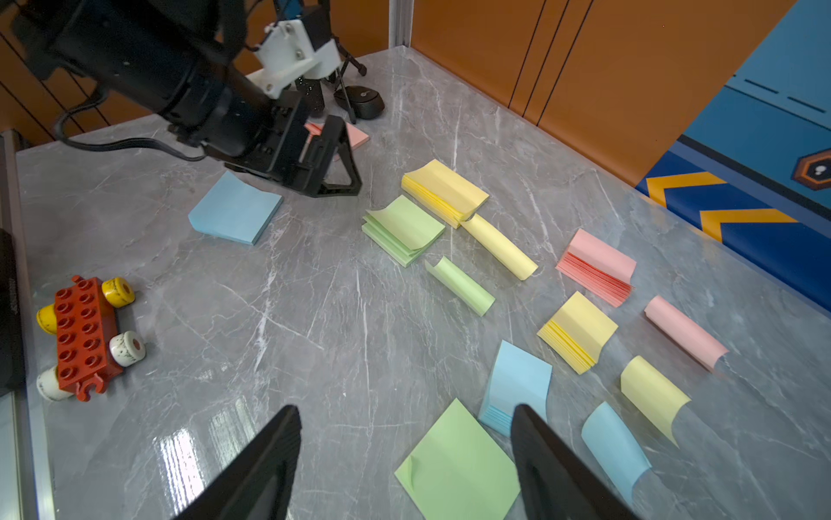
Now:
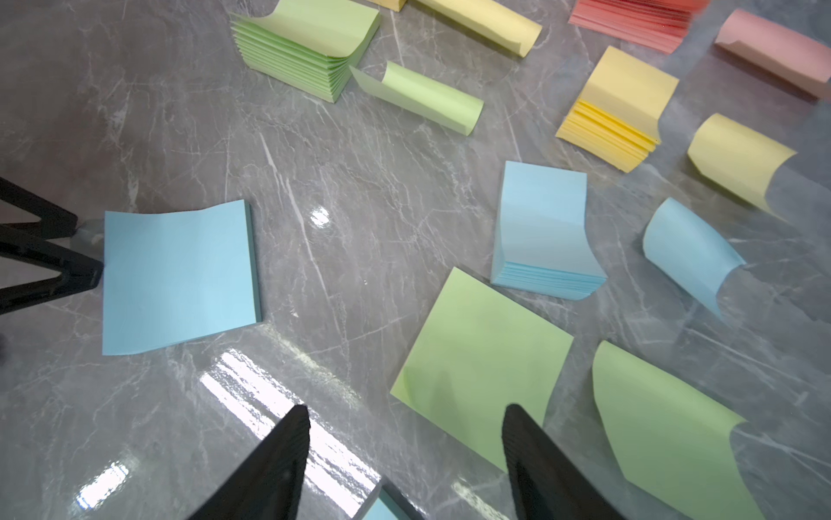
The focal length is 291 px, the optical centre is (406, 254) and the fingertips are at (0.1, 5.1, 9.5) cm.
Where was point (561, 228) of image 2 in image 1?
[530, 397]
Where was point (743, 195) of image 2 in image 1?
[651, 418]
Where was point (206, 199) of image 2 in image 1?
[312, 298]
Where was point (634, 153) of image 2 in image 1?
[582, 364]
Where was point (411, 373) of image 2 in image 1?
[414, 466]
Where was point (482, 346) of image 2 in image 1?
[463, 463]
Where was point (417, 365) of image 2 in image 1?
[418, 459]
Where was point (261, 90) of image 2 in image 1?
[365, 245]
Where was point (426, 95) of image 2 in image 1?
[461, 283]
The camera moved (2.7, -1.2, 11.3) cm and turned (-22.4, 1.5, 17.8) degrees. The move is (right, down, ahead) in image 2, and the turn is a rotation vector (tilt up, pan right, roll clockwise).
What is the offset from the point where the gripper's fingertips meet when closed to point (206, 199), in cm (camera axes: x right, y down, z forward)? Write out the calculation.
In image 1: (312, 298)
Lens distortion: small
Corrected for the turn = (312, 298) rotated by (22.4, -1.5, -17.8) degrees = (304, 213)
Disparity in x = 304 - 206 = 98 px
Pixels from centre = 304 - 406 = -102 px
Depth = (focal length * move right - pixels from centre * move ahead) / disparity = (291 * 2.7 - (-102) * 11.3) / 98 = (785.7 - (-1152.6)) / 98 = 1938.3 / 98 = 19.8 cm
Right of the camera ~ -13.6 cm
Down from the camera ~ -3.4 cm
Offset = (right, down, depth) - fingertips = (-13.6, -3.4, 19.8) - (0.1, 5.1, 9.5) = (-13.7, -8.5, 10.3) cm
Is that point where the fingertips would close? no
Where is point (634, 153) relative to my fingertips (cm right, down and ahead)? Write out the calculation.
In image 1: (582, 364)
Lens distortion: small
Corrected for the turn = (582, 364) rotated by (22.4, -1.5, -17.8) degrees = (573, 192)
Disparity in x = 573 - 634 = -61 px
Pixels from centre = 573 - 406 = 167 px
Depth = (focal length * move right - pixels from centre * move ahead) / disparity = (291 * 2.7 - 167 * 11.3) / (-61) = (785.7 - 1887.1) / (-61) = -1101.4 / (-61) = 18.1 cm
Right of the camera ~ 14.2 cm
Down from the camera ~ -5.8 cm
Offset = (right, down, depth) - fingertips = (14.2, -5.8, 18.1) - (0.1, 5.1, 9.5) = (14.1, -10.9, 8.6) cm
Is that point where the fingertips would close? no
